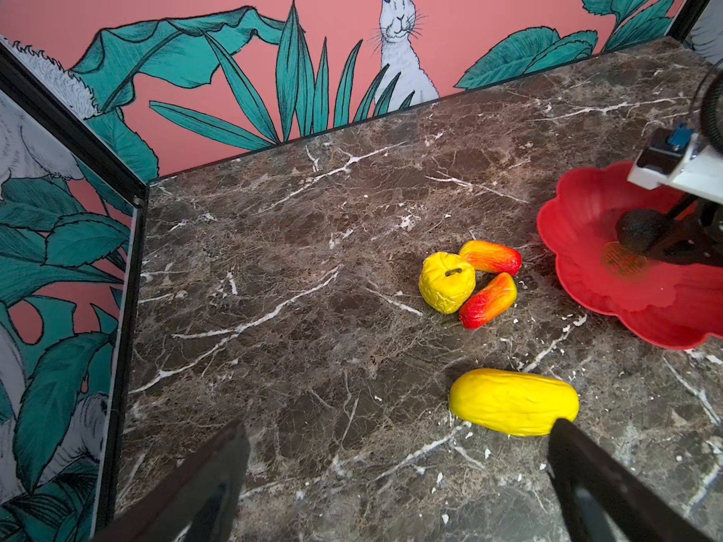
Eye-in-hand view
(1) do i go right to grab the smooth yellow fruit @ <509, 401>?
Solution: Yep
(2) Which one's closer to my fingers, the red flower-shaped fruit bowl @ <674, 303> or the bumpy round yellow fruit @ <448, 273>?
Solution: The bumpy round yellow fruit
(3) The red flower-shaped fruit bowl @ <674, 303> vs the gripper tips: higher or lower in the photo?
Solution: Higher
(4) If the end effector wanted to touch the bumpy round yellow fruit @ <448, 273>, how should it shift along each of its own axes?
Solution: 0.062 meters right, then 0.081 meters down, then 0.247 meters forward
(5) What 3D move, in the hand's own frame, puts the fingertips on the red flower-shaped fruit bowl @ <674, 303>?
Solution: 0.336 meters right, then 0.118 meters down, then 0.240 meters forward
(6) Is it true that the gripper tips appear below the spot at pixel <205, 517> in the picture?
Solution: Nope
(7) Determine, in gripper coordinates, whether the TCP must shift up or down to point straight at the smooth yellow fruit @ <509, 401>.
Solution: Down
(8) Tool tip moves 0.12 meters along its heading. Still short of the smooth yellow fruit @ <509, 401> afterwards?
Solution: Yep
